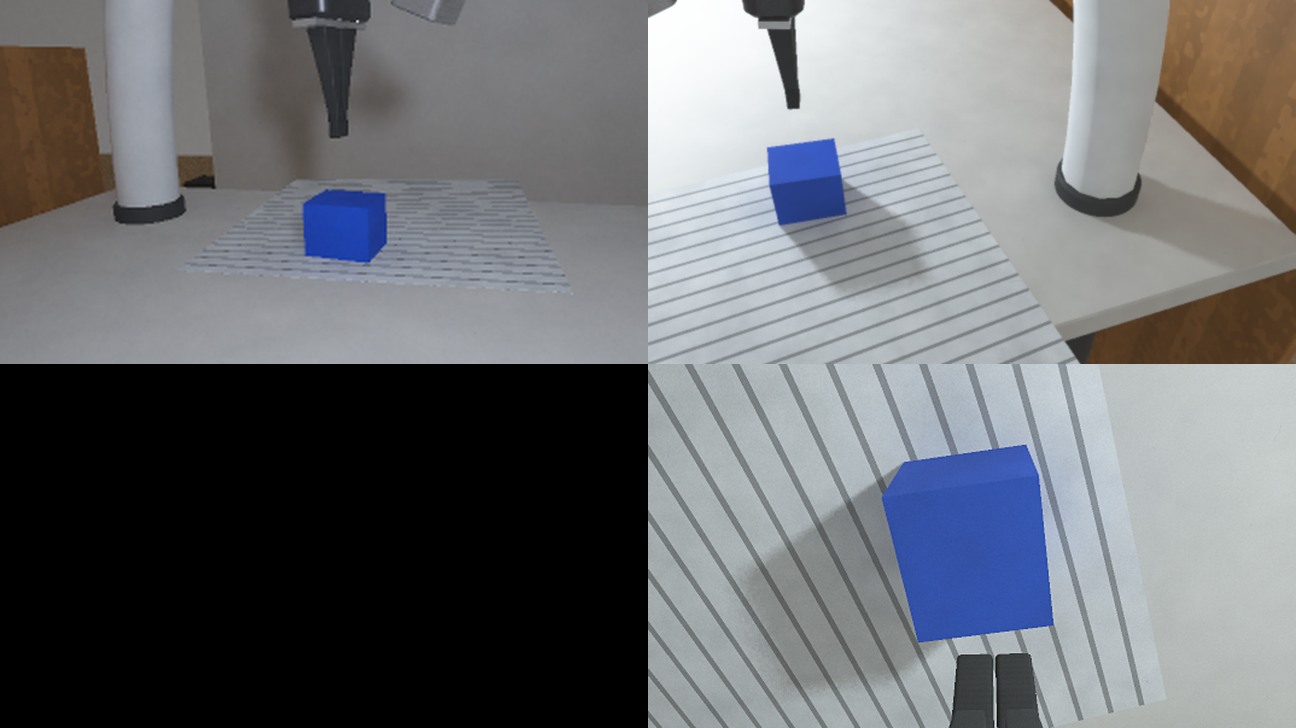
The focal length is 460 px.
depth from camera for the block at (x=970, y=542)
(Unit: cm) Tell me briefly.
17.6 cm, roughly.

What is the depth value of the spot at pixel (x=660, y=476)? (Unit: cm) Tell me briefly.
Somewhere near 22.3 cm.

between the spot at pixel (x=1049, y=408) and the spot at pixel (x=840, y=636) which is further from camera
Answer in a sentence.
The spot at pixel (x=840, y=636) sits farther back.

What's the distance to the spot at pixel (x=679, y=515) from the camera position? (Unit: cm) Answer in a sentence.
That's 23.1 cm.

